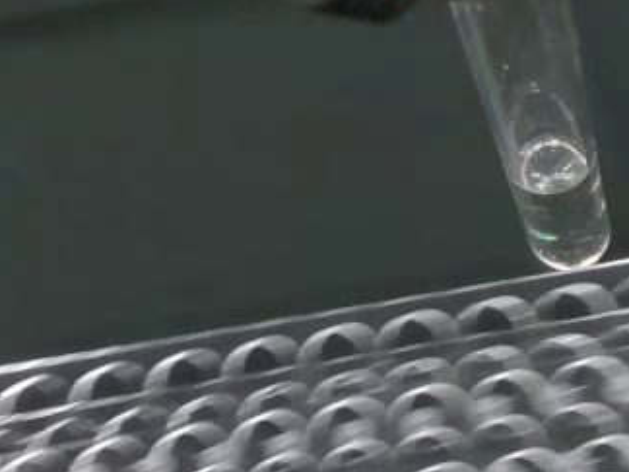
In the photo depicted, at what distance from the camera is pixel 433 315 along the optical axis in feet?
1.445

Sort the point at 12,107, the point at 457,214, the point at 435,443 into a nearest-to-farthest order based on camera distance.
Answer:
1. the point at 435,443
2. the point at 457,214
3. the point at 12,107

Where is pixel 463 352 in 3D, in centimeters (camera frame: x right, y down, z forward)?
(5.4, 4.3, 43.4)

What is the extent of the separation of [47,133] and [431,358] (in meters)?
0.198

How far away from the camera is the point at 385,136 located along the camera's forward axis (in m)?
0.490

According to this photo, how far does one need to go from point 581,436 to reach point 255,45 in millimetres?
223

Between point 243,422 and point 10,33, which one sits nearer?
point 243,422

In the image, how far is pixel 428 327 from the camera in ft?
1.442

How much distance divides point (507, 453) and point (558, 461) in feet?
0.056

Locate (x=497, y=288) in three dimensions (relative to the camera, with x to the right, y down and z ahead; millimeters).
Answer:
(67, 19, 436)

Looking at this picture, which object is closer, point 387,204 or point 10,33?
point 387,204

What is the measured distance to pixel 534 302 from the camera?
0.435 metres

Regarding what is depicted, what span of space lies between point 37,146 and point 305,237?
128 mm

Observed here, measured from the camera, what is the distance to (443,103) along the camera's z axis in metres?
0.495

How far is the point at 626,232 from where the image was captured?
45.6cm

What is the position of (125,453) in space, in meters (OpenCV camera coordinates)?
(-0.069, 0.079, 0.429)

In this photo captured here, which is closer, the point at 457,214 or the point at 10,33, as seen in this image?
the point at 457,214

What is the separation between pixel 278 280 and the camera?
0.463 metres

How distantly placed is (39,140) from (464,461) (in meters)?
0.229

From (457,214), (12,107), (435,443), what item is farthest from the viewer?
(12,107)

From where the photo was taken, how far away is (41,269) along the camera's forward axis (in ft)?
1.565

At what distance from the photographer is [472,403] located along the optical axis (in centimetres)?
42.5

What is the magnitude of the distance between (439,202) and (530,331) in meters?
0.068
